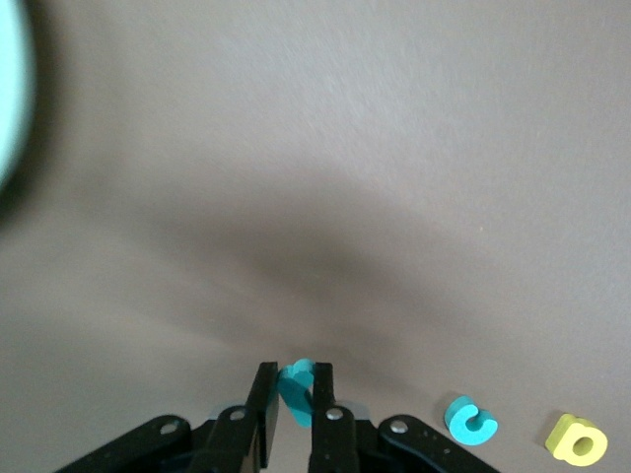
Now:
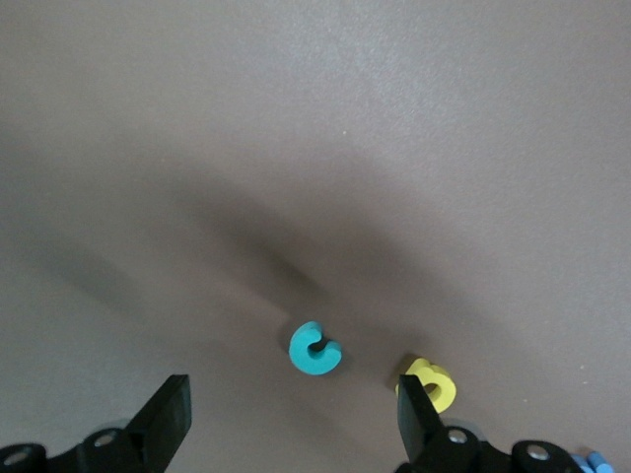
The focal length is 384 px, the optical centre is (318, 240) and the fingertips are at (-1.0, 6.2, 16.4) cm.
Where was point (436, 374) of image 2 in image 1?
[587, 428]
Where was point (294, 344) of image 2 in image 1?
[454, 421]
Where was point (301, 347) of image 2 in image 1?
[460, 423]
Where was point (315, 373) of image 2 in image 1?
[477, 443]
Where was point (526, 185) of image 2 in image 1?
out of view
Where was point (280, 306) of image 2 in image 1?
[433, 387]
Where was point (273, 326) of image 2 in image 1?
[427, 405]
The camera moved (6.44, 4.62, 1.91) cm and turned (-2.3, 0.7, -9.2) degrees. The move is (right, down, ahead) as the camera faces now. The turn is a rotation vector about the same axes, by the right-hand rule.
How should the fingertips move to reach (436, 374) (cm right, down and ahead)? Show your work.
Match in image 1: (587, 428)
Lens distortion: small
Corrected for the turn = (587, 428) rotated by (2.3, -0.7, 9.2) degrees = (543, 447)
Parallax in x = 543 - 436 = 107 px
Pixels from centre = 543 - 318 = 225 px
Depth = (focal length * move right - pixels from centre * move ahead) / parallax = (384 * 6.44 - 225 * 1.91) / 107 = (2472.96 - 429.75) / 107 = 2043.21 / 107 = 19.1 cm
Right of the camera = (x - centre x) * depth / focal length = (436 - 318) * 19.1 / 384 = 5.9 cm
Down from the camera = (y - centre y) * depth / focal length = (374 - 240) * 19.1 / 384 = 6.7 cm
From the fingertips = (right, down, depth) - fingertips = (5.9, 6.7, 19.1) - (-1.0, 6.2, 16.4) = (6.9, 0.5, 2.7) cm
Is that point where the fingertips would close? no
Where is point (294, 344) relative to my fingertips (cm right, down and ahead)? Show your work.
Match in image 1: (454, 421)
Lens distortion: small
Corrected for the turn = (454, 421) rotated by (2.3, -0.7, 9.2) degrees = (418, 420)
Parallax in x = 418 - 294 = 124 px
Pixels from centre = 418 - 318 = 100 px
Depth = (focal length * move right - pixels from centre * move ahead) / parallax = (384 * 6.44 - 100 * 1.91) / 124 = (2472.96 - 191) / 124 = 2281.96 / 124 = 18.4 cm
Right of the camera = (x - centre x) * depth / focal length = (294 - 318) * 18.4 / 384 = -1.1 cm
Down from the camera = (y - centre y) * depth / focal length = (344 - 240) * 18.4 / 384 = 5.0 cm
From the fingertips = (right, down, depth) - fingertips = (-1.1, 5.0, 18.4) - (-1.0, 6.2, 16.4) = (-0.1, -1.2, 2.0) cm
Is that point where the fingertips would close? no
